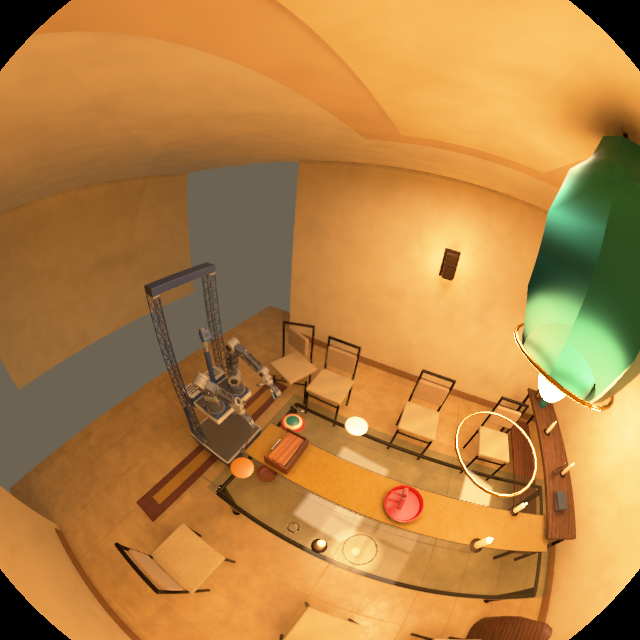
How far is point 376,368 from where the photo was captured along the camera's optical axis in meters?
3.880

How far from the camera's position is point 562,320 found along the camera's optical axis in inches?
12.07

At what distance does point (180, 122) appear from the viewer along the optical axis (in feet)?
3.089

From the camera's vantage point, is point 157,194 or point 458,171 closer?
point 458,171

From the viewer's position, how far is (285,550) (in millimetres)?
1476

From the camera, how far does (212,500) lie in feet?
5.894

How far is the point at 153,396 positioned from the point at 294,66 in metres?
3.752

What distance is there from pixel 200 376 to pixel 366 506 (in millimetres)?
1449

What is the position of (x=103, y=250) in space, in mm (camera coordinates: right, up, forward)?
(-4103, 1317, 3213)

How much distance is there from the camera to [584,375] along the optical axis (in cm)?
27.3

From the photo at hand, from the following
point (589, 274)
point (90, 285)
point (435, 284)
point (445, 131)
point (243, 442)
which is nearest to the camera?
point (589, 274)

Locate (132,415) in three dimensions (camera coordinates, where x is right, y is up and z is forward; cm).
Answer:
(-251.0, -127.8, 242.1)

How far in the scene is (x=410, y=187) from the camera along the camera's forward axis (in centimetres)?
255.4

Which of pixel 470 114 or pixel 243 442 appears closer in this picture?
pixel 470 114

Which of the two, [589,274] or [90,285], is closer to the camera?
[589,274]

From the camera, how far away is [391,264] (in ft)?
10.185

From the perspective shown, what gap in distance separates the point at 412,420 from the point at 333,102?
109.05 inches

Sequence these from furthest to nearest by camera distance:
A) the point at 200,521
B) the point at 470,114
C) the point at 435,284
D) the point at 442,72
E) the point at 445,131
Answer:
the point at 435,284, the point at 200,521, the point at 445,131, the point at 470,114, the point at 442,72

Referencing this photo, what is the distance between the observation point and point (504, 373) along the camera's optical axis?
283.7 cm

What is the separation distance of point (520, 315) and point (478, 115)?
294.7cm

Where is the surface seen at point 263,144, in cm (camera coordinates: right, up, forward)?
(-54.2, 168.4, 188.3)

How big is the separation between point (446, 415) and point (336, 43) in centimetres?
383.6

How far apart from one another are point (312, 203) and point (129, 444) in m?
4.057
